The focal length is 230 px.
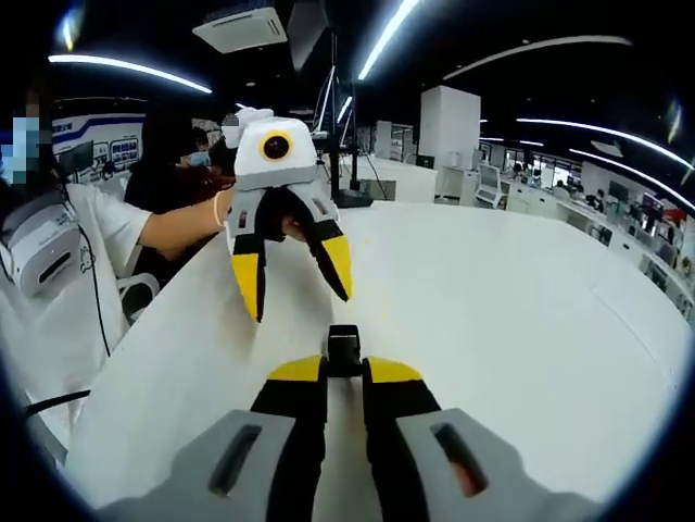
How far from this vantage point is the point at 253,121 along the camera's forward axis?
183 mm

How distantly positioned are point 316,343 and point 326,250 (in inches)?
2.72

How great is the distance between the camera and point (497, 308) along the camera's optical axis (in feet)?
0.62

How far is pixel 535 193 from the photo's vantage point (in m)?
1.92

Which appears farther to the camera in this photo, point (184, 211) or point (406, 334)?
point (184, 211)

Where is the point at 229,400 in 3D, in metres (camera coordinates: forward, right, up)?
(0.105, -0.070, -0.085)

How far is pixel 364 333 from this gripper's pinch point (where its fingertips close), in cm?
4.0

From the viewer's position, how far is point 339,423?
10.2 centimetres

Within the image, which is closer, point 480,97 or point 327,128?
point 327,128

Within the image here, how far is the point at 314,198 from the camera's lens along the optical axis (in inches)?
8.13

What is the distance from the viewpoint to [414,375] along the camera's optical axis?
88 millimetres

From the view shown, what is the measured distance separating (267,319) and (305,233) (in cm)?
8.3

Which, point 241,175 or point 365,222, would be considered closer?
point 241,175

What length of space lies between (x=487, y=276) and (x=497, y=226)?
0.961ft

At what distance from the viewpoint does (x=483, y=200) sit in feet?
9.06

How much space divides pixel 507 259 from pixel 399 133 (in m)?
6.00

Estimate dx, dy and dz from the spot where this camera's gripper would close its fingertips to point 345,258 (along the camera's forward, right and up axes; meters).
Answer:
(0.045, -0.012, 0.056)

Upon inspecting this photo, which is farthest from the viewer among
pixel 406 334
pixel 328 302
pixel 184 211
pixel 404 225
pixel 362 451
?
pixel 404 225

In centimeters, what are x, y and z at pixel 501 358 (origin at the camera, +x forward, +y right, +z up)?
(13.5, 11.9, -7.6)

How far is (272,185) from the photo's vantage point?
20.1 cm

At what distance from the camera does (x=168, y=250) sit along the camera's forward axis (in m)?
0.30

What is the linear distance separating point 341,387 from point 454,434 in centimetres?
9.0

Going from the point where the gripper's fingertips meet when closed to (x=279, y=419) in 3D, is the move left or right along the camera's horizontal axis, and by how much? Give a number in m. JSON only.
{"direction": "left", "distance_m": 0.032}

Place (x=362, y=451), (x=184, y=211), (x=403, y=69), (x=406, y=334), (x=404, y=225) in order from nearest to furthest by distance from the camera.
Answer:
(x=362, y=451) → (x=406, y=334) → (x=184, y=211) → (x=404, y=225) → (x=403, y=69)

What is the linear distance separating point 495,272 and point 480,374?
178 mm

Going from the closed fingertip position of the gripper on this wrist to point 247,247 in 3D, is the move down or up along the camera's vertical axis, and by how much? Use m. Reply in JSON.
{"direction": "up", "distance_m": 0.065}

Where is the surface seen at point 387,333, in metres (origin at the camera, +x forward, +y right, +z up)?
(0.168, 0.031, -0.056)
